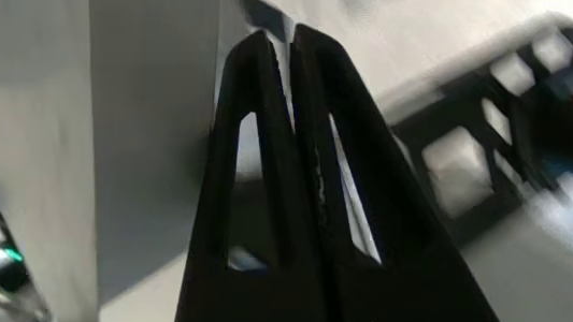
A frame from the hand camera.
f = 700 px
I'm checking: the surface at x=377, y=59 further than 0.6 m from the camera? Yep
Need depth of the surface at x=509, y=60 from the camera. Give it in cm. 59.2 cm
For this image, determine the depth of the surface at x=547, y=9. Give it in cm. 151.0 cm
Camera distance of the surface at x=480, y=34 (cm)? 143.7 cm
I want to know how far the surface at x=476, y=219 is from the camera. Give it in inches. 23.8 in
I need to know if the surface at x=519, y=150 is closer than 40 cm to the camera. Nope
